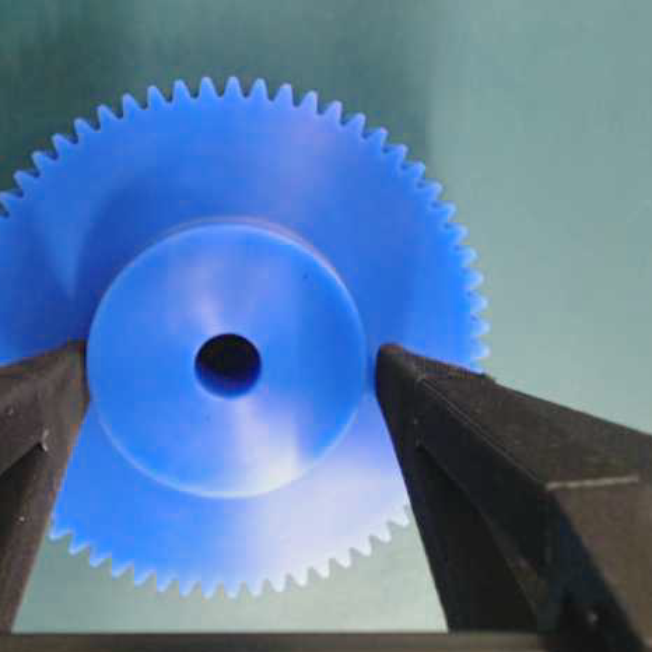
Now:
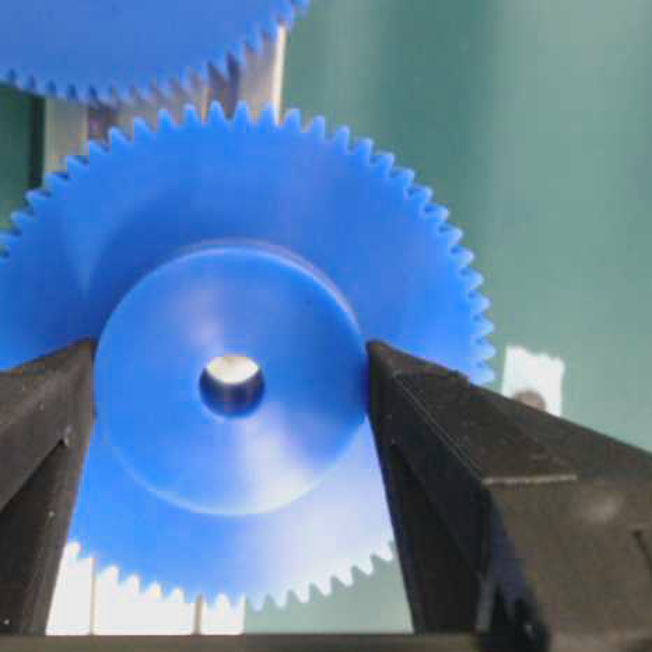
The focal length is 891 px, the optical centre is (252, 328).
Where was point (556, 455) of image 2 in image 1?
on the gripper
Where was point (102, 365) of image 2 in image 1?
moved
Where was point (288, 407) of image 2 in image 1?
moved
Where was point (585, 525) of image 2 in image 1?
on the gripper
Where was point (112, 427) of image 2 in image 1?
moved
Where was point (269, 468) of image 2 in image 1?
moved
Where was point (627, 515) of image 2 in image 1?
on the gripper
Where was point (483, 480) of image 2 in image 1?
on the gripper
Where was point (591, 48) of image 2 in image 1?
out of view
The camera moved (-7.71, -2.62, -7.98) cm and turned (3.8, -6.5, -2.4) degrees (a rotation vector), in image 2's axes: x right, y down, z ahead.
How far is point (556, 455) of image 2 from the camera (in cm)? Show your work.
Same point in image 1: it moves with the camera, so can't triangulate
Depth by eye ≈ 9.5 cm
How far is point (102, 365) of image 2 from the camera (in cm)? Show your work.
Same point in image 1: it moved, so can't triangulate
Depth by eye ≈ 15.8 cm
